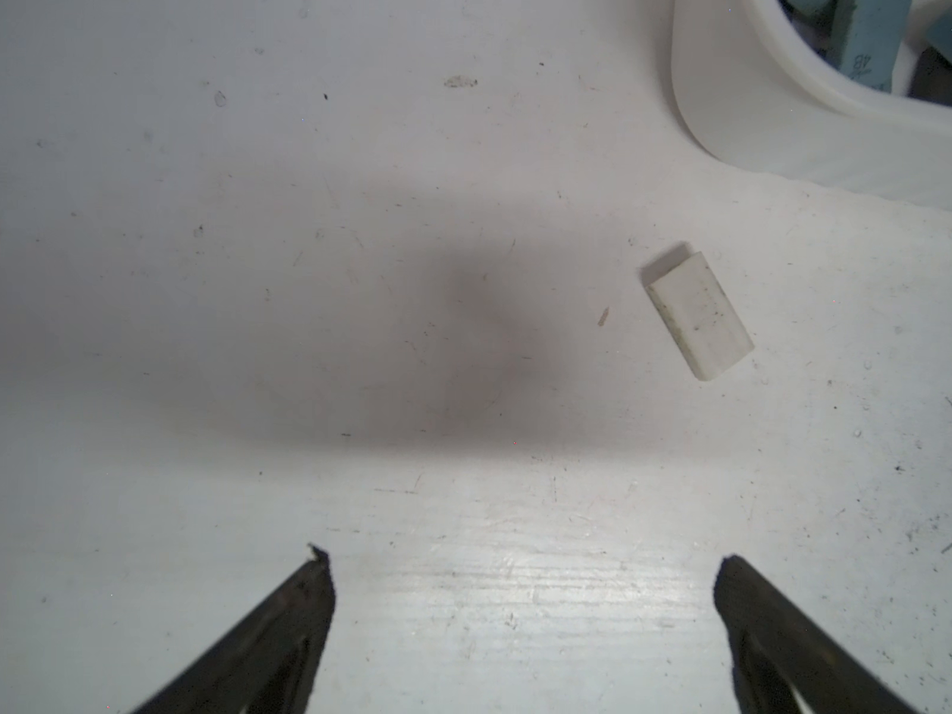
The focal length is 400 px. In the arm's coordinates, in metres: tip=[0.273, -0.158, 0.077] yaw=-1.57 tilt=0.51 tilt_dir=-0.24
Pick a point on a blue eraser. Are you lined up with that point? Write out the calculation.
Blue eraser: pixel (868, 28)
Going straight down, the gripper lands at: (497, 488)
Error right in the image ≈ 0.137 m
Error up in the image ≈ 0.164 m
Image right, in the arm's axes = (cos(yaw), sin(yaw)) = (cos(-1.57), sin(-1.57)) = (0.001, -1.000)
Image up, in the arm's axes = (-sin(yaw), cos(yaw)) = (1.000, 0.001)
Move = error right × image right + error up × image up = 0.137 × (0.001, -1.000) + 0.164 × (1.000, 0.001) = (0.164, -0.137) m
New position = tip + move = (0.273, -0.158) + (0.164, -0.137) = (0.437, -0.295) m
Distance to move = √(0.164² + (-0.137)²) = 0.214 m
Lined up (within 0.02 m)? 0.214 ≥ 0.02, so no
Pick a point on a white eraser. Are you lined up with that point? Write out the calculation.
White eraser: pixel (709, 333)
Going straight down, the gripper lands at: (497, 488)
Error right in the image ≈ 0.085 m
Error up in the image ≈ 0.058 m
Image right, in the arm's axes = (cos(yaw), sin(yaw)) = (cos(-1.57), sin(-1.57)) = (0.001, -1.000)
Image up, in the arm's axes = (-sin(yaw), cos(yaw)) = (1.000, 0.001)
Move = error right × image right + error up × image up = 0.085 × (0.001, -1.000) + 0.058 × (1.000, 0.001) = (0.058, -0.085) m
New position = tip + move = (0.273, -0.158) + (0.058, -0.085) = (0.331, -0.243) m
Distance to move = √(0.058² + (-0.085)²) = 0.103 m
Lined up (within 0.02 m)? 0.103 ≥ 0.02, so no
